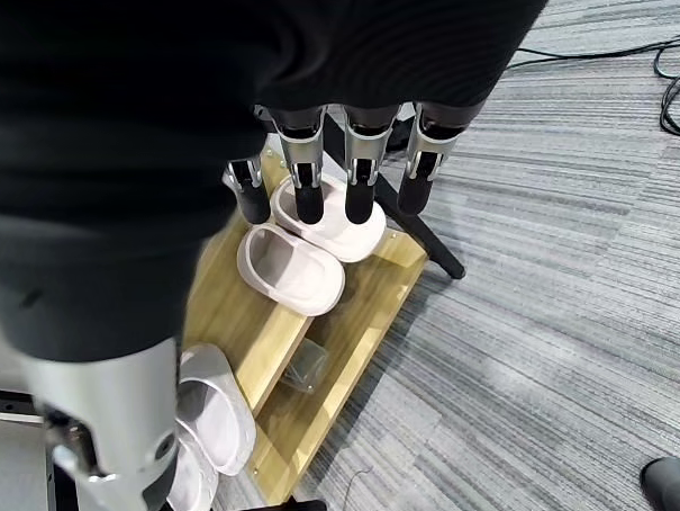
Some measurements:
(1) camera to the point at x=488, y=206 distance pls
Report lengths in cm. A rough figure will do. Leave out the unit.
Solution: 77
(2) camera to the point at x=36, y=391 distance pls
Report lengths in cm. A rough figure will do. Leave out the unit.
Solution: 6
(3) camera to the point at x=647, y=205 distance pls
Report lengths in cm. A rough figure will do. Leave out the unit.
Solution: 60
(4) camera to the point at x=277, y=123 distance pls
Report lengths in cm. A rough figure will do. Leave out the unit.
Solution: 13
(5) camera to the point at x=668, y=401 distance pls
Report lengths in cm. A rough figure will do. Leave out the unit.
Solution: 48
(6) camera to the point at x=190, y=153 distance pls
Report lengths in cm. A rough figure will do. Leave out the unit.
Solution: 5
